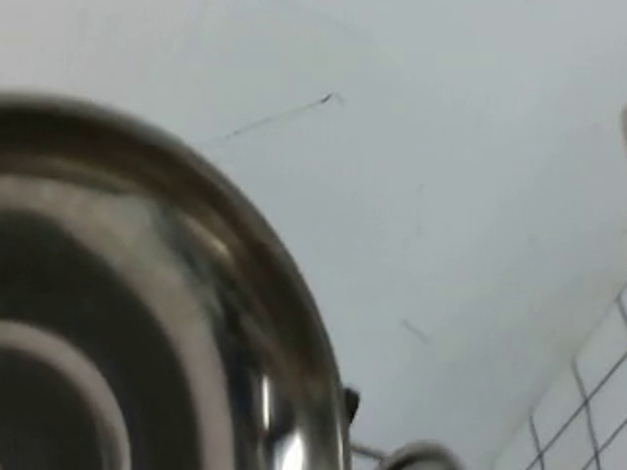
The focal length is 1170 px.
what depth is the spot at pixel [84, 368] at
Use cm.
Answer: About 33.3 cm
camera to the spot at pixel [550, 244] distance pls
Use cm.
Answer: About 63.9 cm
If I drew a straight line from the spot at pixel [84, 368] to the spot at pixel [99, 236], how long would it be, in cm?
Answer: About 3.8 cm
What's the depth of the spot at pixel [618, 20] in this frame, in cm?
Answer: About 57.0 cm
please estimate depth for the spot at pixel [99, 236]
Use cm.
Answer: About 33.2 cm
